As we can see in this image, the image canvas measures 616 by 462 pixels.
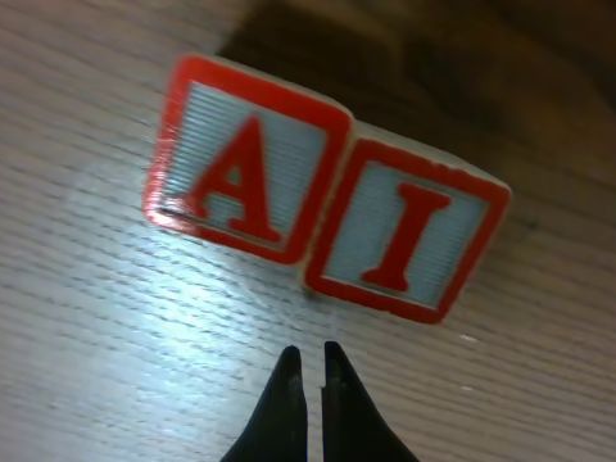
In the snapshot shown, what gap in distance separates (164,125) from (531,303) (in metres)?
0.10

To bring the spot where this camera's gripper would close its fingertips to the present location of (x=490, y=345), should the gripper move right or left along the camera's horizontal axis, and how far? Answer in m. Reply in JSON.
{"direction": "right", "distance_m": 0.053}

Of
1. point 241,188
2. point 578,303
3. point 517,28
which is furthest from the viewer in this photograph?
point 578,303

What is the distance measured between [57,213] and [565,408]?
0.15 m

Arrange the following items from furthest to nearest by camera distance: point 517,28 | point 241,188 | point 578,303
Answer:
point 578,303
point 517,28
point 241,188

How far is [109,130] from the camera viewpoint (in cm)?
9.5

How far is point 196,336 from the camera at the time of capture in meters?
0.11

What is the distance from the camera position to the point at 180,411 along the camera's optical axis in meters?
0.12

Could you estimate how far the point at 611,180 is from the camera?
0.10 metres

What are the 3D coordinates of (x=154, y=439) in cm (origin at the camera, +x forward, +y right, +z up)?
(12.7, -4.7, -6.4)

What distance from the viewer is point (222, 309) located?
11.2 cm

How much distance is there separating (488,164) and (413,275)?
0.04 metres

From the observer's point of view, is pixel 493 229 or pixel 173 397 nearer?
pixel 493 229

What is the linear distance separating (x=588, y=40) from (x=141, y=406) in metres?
0.15

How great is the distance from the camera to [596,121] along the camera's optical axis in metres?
0.10

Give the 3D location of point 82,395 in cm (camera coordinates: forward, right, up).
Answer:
(12.1, -6.6, -4.8)

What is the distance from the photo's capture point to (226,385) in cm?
12.0

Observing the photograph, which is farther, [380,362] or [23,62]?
[380,362]

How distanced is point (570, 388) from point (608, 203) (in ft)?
0.19

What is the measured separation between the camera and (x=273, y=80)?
6.7cm

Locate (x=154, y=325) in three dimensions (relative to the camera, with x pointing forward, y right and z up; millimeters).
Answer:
(113, -42, -26)

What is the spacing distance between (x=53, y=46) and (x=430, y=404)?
13.5 cm

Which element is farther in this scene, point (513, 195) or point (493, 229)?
point (513, 195)

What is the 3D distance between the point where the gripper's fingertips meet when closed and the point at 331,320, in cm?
2.3

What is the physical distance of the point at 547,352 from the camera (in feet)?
0.39

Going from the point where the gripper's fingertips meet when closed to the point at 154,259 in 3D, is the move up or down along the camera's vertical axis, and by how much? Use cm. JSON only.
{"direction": "up", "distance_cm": 2.7}

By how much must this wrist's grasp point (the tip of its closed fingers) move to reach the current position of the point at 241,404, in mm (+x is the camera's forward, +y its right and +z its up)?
(28, -18, -17)
